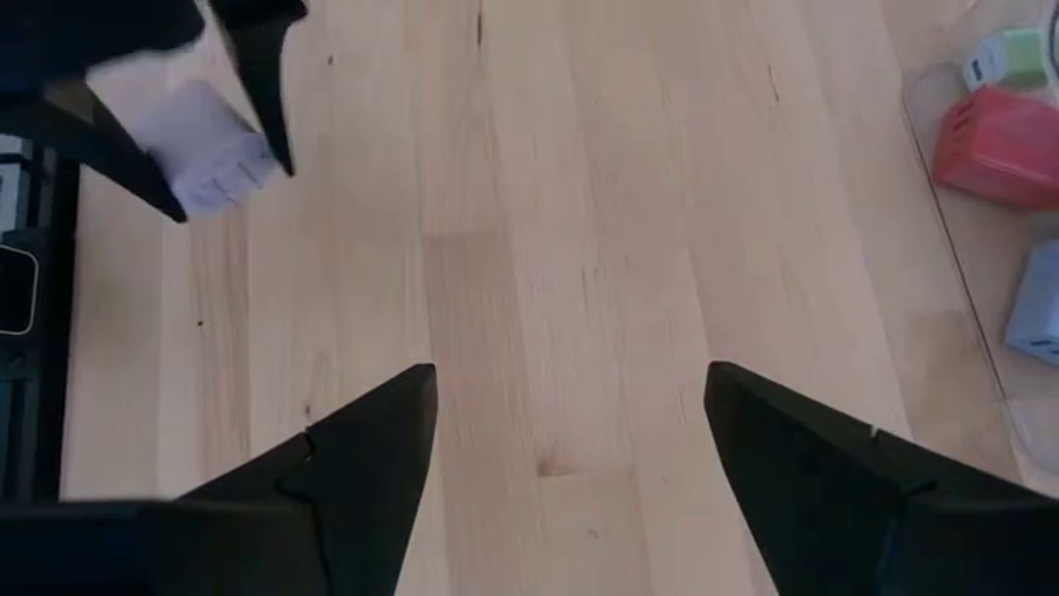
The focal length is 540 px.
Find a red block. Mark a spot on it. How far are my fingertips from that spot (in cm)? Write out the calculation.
Where the fingertips would meet: pixel (579, 386), depth ~ 10.9 cm
Red block: pixel (998, 141), depth ~ 26.9 cm
Forward = object depth - fingertip depth = 26.9 - 10.9 = 16.0 cm
Right of the fingertips ~ 22.7 cm
Down from the fingertips ~ -9.5 cm
Straight-line distance = sqrt(forward**2 + right**2 + down**2) = sqrt(16.0**2 + 22.7**2 + (-9.5)**2) = 29.4 cm
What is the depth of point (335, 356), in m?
0.271
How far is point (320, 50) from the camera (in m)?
0.308
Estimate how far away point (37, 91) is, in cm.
15.6
